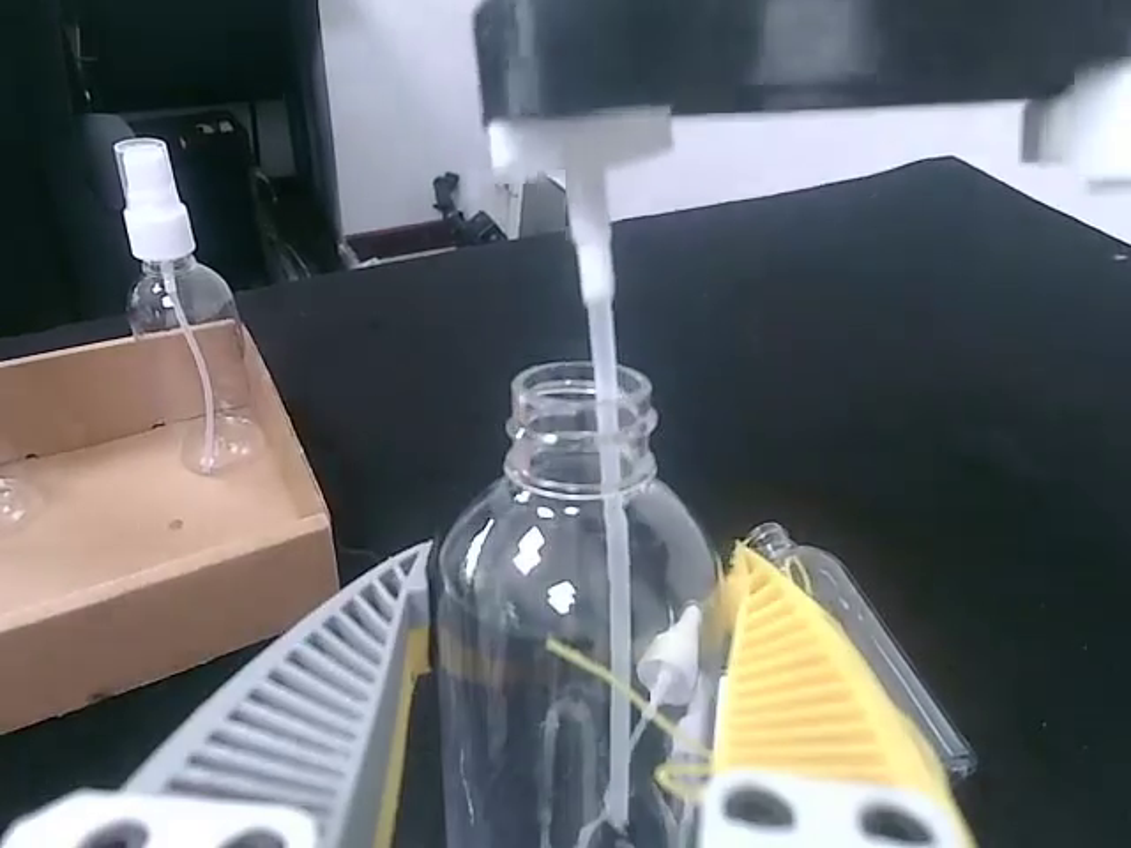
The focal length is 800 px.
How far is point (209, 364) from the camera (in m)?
0.37
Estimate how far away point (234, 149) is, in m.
1.59
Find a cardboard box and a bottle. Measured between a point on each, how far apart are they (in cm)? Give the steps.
Cardboard box: at (115, 555), depth ≈ 35.6 cm
Bottle: at (532, 769), depth ≈ 11.6 cm
Difference in the image plane ≈ 18.8 cm
Depth difference = 35.6 − 11.6 = 24.0 cm
Straight-line distance = √(difference in the image plane² + depth difference²) = √(18.8² + 24.0²) = 30.5 cm
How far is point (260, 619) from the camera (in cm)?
32.7
